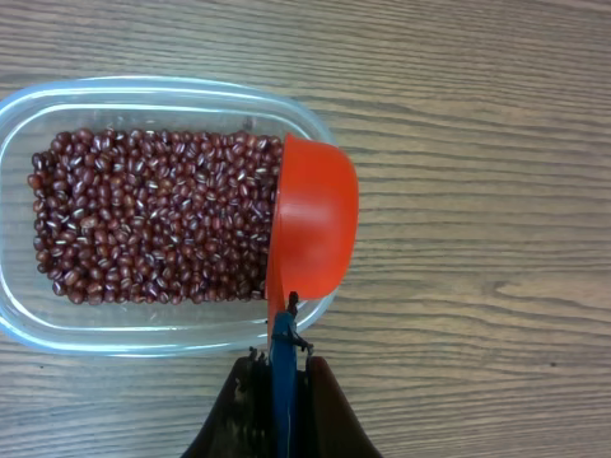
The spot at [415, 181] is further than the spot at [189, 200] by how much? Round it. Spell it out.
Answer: Six centimetres.
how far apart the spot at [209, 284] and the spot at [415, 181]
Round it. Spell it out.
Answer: Fifteen centimetres.
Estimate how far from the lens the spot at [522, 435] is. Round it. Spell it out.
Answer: Thirty-one centimetres.
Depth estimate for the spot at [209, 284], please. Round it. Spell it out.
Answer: Twenty-two centimetres.
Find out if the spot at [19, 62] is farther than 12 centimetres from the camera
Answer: Yes.
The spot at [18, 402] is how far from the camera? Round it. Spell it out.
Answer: Twenty-three centimetres.
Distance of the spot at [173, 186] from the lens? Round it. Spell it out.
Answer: Twenty-one centimetres.
